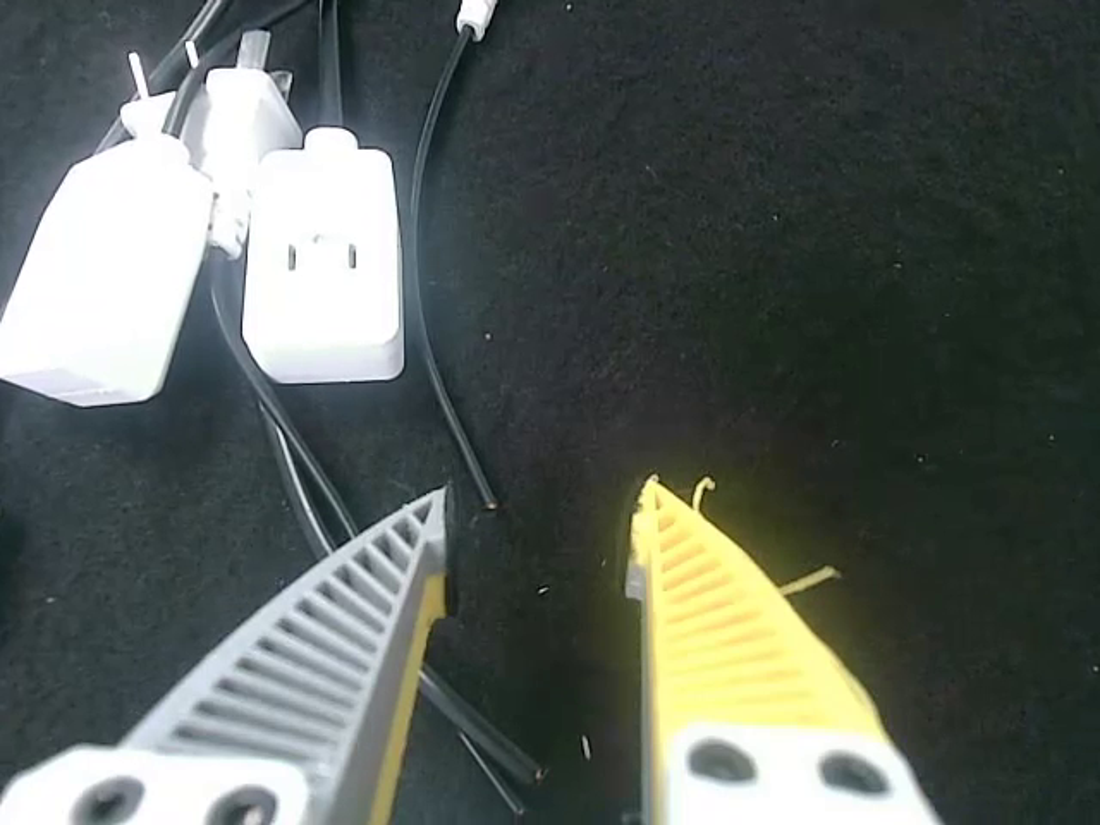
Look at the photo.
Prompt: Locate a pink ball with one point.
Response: No pink ball in view

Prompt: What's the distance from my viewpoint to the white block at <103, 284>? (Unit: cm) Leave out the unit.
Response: 15.0

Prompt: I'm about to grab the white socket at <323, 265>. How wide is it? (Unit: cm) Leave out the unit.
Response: 3.1

